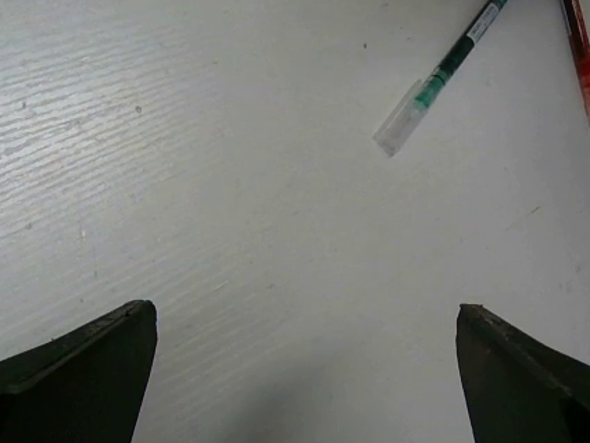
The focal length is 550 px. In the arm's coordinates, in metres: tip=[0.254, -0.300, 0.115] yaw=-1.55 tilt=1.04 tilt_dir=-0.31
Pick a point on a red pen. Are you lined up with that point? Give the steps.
Red pen: pixel (579, 32)
Spot straight below the gripper: (200, 306)
Gap right in the image: about 0.235 m
Gap up in the image: about 0.172 m
Image right, in the arm's axes = (cos(yaw), sin(yaw)) = (cos(-1.55), sin(-1.55)) = (0.021, -1.000)
Image up, in the arm's axes = (-sin(yaw), cos(yaw)) = (1.000, 0.021)
Move = gap right * image right + gap up * image up = 0.235 * (0.021, -1.000) + 0.172 * (1.000, 0.021) = (0.177, -0.231) m
Goal = tip + move = (0.254, -0.300) + (0.177, -0.231) = (0.431, -0.531) m
Length of the move = sqrt(0.177^2 + (-0.231)^2) = 0.291 m
Lined up (within 0.02 m)? 0.291 >= 0.02, so no
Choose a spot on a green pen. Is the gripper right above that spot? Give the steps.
Green pen: pixel (447, 61)
Spot straight below the gripper: (200, 306)
Gap right in the image: about 0.130 m
Gap up in the image: about 0.132 m
Image right, in the arm's axes = (cos(yaw), sin(yaw)) = (cos(-1.55), sin(-1.55)) = (0.021, -1.000)
Image up, in the arm's axes = (-sin(yaw), cos(yaw)) = (1.000, 0.021)
Move = gap right * image right + gap up * image up = 0.130 * (0.021, -1.000) + 0.132 * (1.000, 0.021) = (0.135, -0.127) m
Goal = tip + move = (0.254, -0.300) + (0.135, -0.127) = (0.389, -0.427) m
Length of the move = sqrt(0.135^2 + (-0.127)^2) = 0.185 m
Lined up (within 0.02 m)? 0.185 >= 0.02, so no
